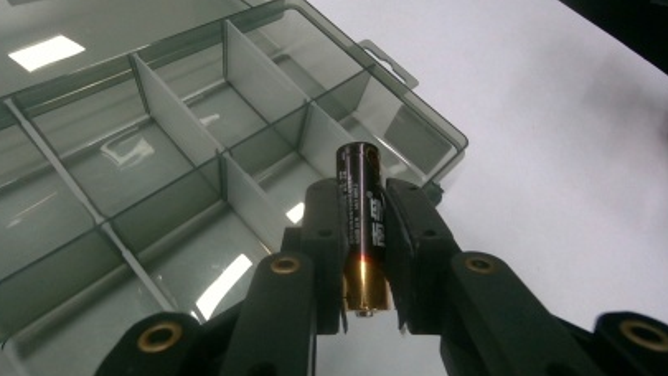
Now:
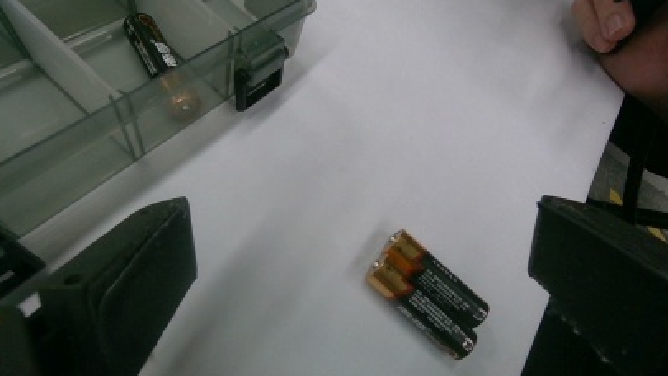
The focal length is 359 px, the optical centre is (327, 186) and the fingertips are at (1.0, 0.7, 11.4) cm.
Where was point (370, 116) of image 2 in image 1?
[499, 246]
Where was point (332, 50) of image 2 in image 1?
[459, 176]
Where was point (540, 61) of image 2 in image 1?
[653, 177]
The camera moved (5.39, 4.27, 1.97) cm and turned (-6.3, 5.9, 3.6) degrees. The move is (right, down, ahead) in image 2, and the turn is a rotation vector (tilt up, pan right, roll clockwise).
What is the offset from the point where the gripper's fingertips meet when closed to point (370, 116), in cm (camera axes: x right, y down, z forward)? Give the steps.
Same point in image 1: (499, 246)
Lens distortion: small
Corrected for the turn = (499, 246) rotated by (6.3, -5.9, -3.6) degrees = (456, 195)
Disparity in x = 456 − 370 = 86 px
Pixels from centre = 456 − 327 = 129 px
Depth = (focal length × move right − pixels from centre × move ahead) ÷ disparity = (359 × 5.39 − 129 × 1.97) ÷ 86 = (1935.01 − 254.13) ÷ 86 = 1680.88 ÷ 86 = 19.5 cm
Right of the camera = (x − centre x) × depth ÷ focal length = (370 − 327) × 19.5 ÷ 359 = 2.3 cm
Down from the camera = (y − centre y) × depth ÷ focal length = (116 − 186) × 19.5 ÷ 359 = -3.8 cm
From the fingertips = (right, down, depth) − fingertips = (2.3, -3.8, 19.5) − (1.0, 0.7, 11.4) = (1.3, -4.5, 8.1) cm
Between the fingers? no
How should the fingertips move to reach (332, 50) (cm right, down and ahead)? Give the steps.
Same point in image 1: (459, 176)
Lens distortion: small
Corrected for the turn = (459, 176) rotated by (6.3, -5.9, -3.6) degrees = (417, 130)
Disparity in x = 417 − 332 = 85 px
Pixels from centre = 417 − 327 = 90 px
Depth = (focal length × move right − pixels from centre × move ahead) ÷ disparity = (359 × 5.39 − 90 × 1.97) ÷ 85 = (1935.01 − 177.3) ÷ 85 = 1757.71 ÷ 85 = 20.7 cm
Right of the camera = (x − centre x) × depth ÷ focal length = (332 − 327) × 20.7 ÷ 359 = 0.3 cm
Down from the camera = (y − centre y) × depth ÷ focal length = (50 − 186) × 20.7 ÷ 359 = -7.8 cm
From the fingertips = (right, down, depth) − fingertips = (0.3, -7.8, 20.7) − (1.0, 0.7, 11.4) = (-0.7, -8.5, 9.3) cm
Between the fingers? no
